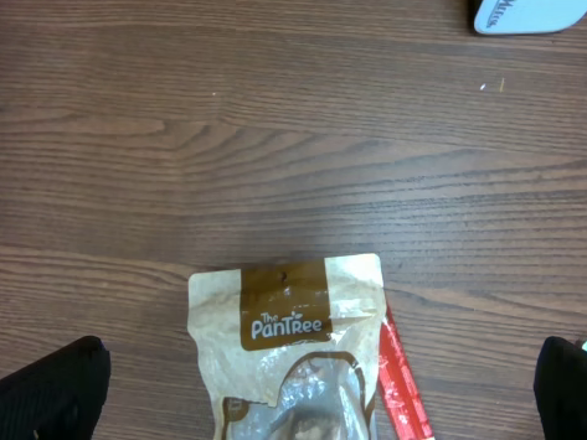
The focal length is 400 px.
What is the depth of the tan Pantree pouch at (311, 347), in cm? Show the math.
Real size: about 14.2 cm
Edges: (197, 347), (377, 347)
Size in pixels = 377 - 197 = 180 px
Distance from the camera = focal length * real size / size in pixels = 400 * 14.2 / 180 = 31.6 cm
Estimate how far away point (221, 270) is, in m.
0.337
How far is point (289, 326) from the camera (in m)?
0.305
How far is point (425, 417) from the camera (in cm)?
31.3
